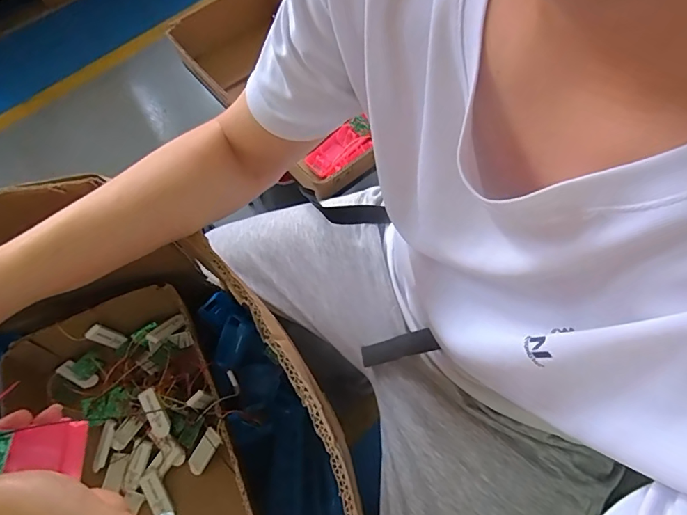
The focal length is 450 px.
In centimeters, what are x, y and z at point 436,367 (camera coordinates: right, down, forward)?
(9.6, 11.4, 46.7)

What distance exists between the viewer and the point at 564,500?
422 millimetres

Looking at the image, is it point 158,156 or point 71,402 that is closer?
point 158,156

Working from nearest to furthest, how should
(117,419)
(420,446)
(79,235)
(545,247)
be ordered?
1. (545,247)
2. (79,235)
3. (420,446)
4. (117,419)

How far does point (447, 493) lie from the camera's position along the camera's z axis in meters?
0.450

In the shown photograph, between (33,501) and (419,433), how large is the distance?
0.360 m

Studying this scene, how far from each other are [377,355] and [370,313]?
4.9cm

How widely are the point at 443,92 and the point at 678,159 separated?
115mm

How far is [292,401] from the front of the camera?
1.872ft

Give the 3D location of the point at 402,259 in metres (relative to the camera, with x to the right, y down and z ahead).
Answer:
(0.067, 0.002, 0.511)

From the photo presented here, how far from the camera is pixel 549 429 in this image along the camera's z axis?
0.417 metres

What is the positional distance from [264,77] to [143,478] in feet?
1.487

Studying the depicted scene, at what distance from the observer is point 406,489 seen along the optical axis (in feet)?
1.576

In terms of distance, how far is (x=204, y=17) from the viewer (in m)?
0.770

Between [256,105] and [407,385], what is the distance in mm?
335

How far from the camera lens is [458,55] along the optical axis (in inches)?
8.06

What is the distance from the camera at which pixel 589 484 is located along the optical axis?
1.395 ft

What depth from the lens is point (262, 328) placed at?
34.6 centimetres

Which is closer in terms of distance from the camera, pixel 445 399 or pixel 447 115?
pixel 447 115

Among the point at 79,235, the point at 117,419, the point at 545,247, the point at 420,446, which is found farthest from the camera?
the point at 117,419

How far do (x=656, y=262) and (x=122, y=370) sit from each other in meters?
0.578

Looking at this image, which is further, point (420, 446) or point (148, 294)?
point (148, 294)

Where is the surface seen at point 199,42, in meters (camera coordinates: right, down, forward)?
(-0.249, -0.372, 0.774)
